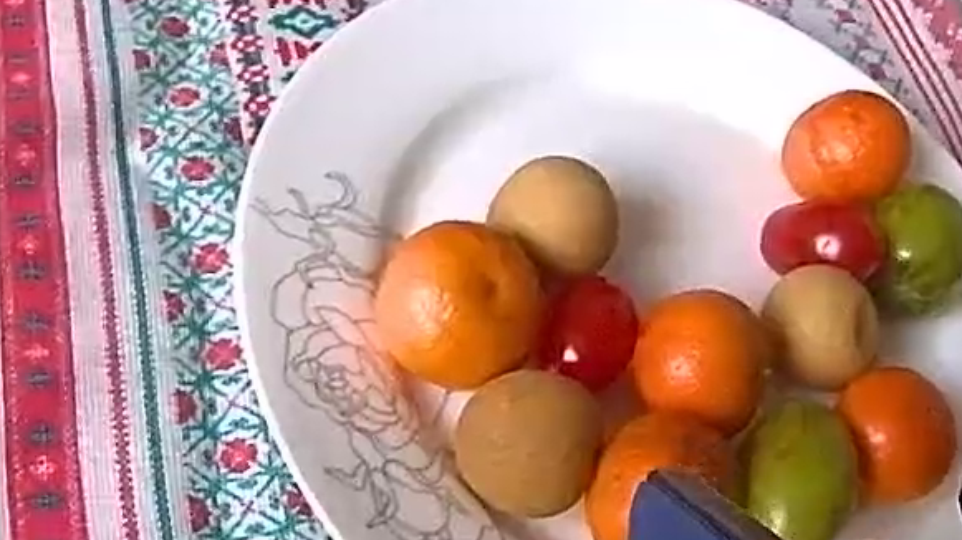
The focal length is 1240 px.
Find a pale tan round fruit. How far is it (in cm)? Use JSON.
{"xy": [525, 429], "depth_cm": 21.8}
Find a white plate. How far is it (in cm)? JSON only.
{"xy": [673, 86], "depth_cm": 31.0}
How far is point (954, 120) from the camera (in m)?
0.34
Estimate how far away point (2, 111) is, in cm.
27.0
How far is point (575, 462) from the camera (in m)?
0.22
